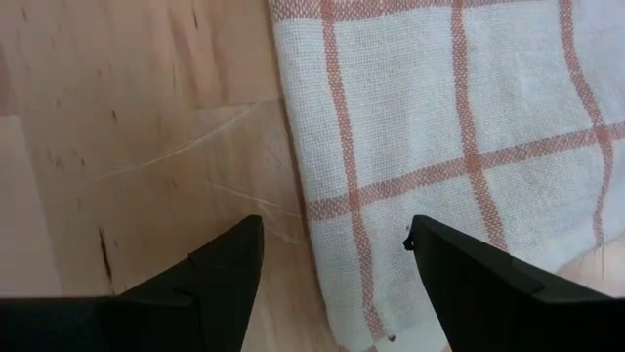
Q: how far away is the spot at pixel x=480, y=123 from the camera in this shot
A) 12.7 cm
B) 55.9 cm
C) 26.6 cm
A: A
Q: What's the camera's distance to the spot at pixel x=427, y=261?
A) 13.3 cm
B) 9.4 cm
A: B
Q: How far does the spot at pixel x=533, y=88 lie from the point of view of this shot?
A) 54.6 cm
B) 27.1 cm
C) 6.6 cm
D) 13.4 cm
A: D
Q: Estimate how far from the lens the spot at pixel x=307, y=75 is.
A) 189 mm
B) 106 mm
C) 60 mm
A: B
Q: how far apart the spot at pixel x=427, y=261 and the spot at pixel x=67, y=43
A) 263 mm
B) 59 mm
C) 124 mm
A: C
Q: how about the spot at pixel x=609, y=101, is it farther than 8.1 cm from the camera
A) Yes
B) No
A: A
